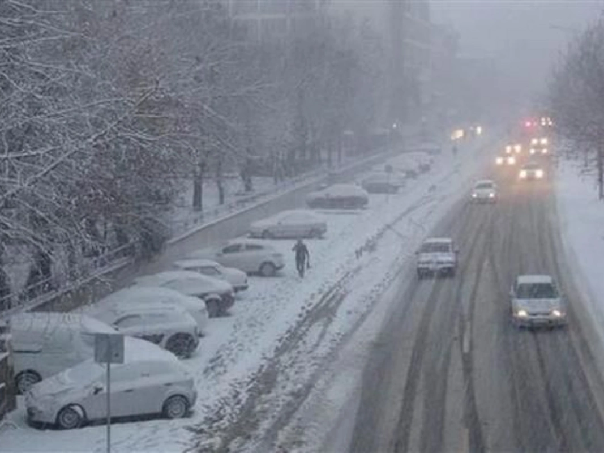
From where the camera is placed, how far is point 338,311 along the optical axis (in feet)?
93.4

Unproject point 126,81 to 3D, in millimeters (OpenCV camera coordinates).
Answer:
(-3494, -2891, 23255)

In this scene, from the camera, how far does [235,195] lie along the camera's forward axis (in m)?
54.7

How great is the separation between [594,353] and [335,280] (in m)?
11.6

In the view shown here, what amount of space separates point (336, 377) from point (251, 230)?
23006 mm

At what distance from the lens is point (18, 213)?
661 inches

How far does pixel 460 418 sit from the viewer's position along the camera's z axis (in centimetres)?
1822

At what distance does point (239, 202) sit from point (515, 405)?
97.8ft

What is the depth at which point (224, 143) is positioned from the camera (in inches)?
1670

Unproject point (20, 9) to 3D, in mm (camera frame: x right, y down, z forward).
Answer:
(-4457, -3432, 18450)

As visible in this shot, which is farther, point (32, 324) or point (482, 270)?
point (482, 270)

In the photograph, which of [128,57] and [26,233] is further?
[128,57]

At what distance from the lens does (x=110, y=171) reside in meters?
20.8

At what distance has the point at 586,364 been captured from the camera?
2203 centimetres

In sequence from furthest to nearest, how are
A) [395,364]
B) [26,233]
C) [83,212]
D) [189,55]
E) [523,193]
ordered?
[523,193], [189,55], [395,364], [83,212], [26,233]

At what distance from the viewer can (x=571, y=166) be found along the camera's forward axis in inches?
2985

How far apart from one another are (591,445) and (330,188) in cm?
4068

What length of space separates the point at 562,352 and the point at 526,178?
163 feet

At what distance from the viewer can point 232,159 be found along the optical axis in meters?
49.4

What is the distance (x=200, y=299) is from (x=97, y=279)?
321 inches

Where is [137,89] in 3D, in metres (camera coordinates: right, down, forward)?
(-2.70, -2.26, 19.21)

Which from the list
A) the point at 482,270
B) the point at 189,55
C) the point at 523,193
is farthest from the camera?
the point at 523,193

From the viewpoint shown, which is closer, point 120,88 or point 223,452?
point 223,452
